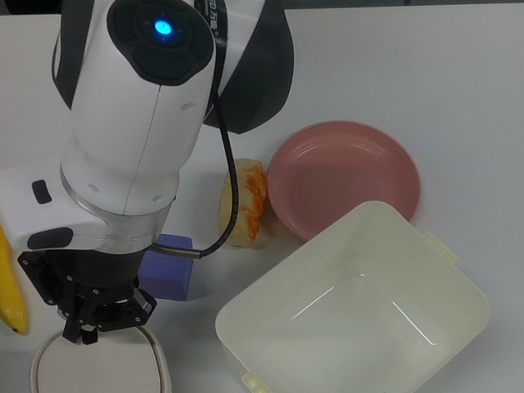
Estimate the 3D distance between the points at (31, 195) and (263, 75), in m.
0.19
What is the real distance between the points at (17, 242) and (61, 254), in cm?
7.4
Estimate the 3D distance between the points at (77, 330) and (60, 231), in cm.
19.3
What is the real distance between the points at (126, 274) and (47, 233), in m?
0.10
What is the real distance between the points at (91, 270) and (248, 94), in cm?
18.5
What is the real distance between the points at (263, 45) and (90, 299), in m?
0.26
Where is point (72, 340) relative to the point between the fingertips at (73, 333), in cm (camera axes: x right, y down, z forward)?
0.1, 0.6, -1.1
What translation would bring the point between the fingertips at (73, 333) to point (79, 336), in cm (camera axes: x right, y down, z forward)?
0.9, 0.2, -1.3
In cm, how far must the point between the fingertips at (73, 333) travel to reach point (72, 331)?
2.1
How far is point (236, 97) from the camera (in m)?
0.56
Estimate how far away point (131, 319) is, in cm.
66.2
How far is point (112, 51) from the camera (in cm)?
44.8
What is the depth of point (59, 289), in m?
0.69
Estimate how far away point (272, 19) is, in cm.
56.8
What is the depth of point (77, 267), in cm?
59.5
